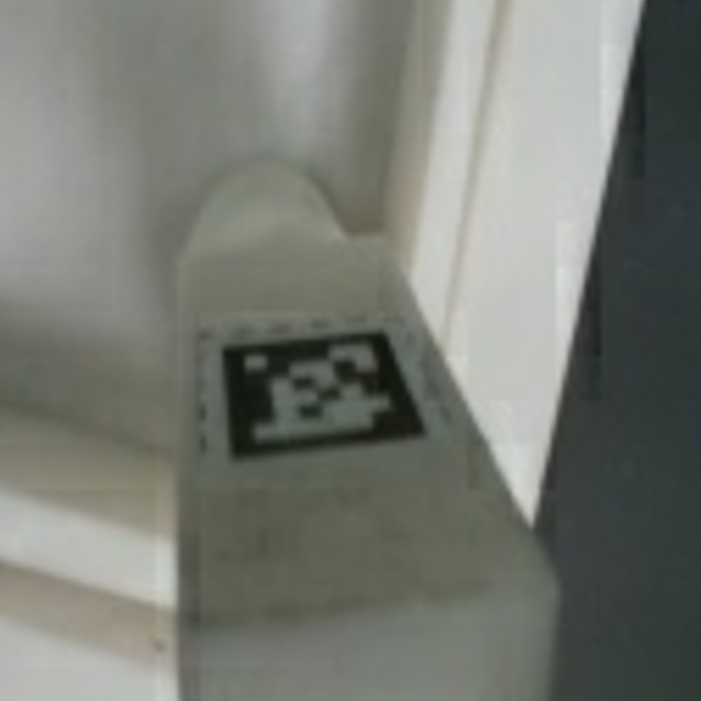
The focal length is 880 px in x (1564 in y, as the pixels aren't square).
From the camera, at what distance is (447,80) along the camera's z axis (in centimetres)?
14.4

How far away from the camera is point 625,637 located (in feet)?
0.642

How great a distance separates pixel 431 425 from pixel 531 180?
0.071m

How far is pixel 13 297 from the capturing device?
15.9cm

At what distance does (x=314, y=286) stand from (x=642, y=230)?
101 millimetres

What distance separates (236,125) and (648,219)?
0.276 ft

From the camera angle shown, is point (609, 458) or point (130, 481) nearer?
point (130, 481)

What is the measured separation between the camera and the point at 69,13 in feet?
0.507

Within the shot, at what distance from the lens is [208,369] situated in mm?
91

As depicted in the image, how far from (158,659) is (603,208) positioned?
101mm

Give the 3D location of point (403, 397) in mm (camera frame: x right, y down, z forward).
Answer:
(5, 3, 86)

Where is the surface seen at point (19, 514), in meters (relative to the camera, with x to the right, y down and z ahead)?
(-0.053, 0.015, 0.138)

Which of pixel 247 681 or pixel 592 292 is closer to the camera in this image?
pixel 247 681

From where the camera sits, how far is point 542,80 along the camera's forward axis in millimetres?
145

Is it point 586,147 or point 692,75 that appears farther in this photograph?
point 692,75

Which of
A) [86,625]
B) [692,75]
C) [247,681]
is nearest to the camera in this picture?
[247,681]

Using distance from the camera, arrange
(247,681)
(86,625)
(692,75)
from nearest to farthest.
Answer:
(247,681)
(86,625)
(692,75)

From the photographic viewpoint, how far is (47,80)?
0.510 ft

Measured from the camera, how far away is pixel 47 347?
0.528 ft

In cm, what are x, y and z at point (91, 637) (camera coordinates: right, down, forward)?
(-4.3, 2.7, 14.3)

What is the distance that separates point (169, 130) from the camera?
160mm

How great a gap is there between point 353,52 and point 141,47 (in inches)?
1.52
